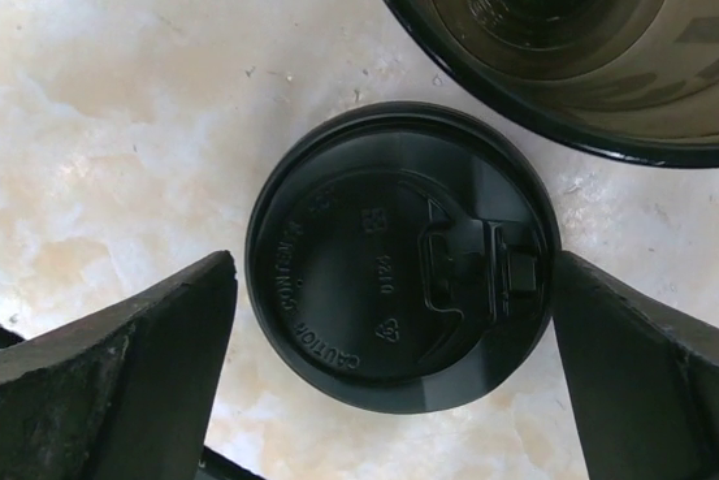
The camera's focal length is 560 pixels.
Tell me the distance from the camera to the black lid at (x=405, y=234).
~14.3 cm
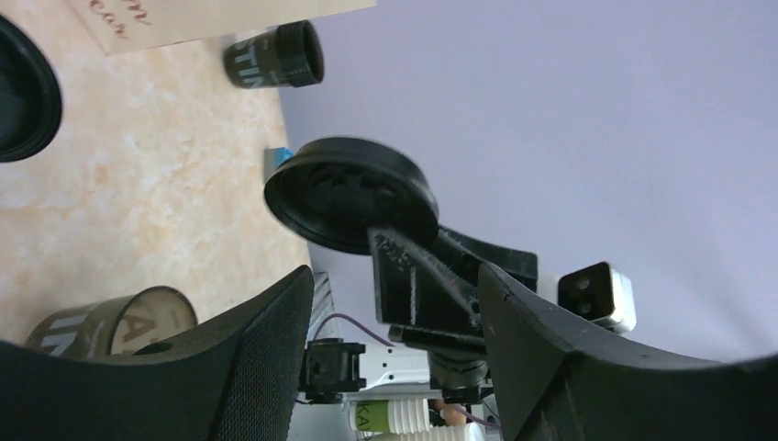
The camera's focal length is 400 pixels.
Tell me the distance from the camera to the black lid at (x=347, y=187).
~19.5 cm
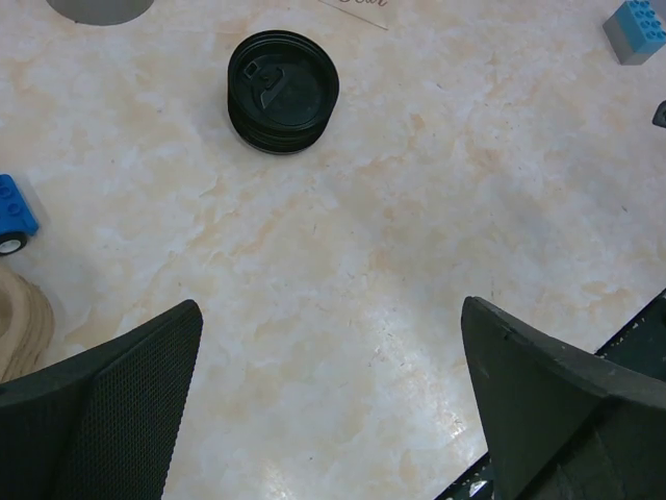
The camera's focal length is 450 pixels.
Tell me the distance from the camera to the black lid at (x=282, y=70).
~38.3 cm
